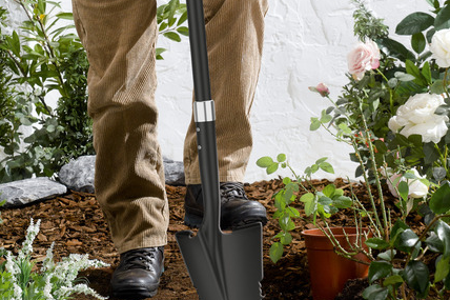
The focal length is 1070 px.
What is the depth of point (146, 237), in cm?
233.6
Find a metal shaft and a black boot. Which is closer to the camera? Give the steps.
Metal shaft: pixel (203, 105), depth: about 197.7 cm
Black boot: pixel (228, 206), depth: about 228.8 cm
Comparison: 197.7 < 228.8
Closer to the camera: metal shaft
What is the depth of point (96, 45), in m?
2.31
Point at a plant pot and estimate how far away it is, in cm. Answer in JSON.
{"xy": [333, 262], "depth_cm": 221.2}
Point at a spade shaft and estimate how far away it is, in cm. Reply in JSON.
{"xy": [216, 248], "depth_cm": 201.0}
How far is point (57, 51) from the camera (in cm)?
325.6
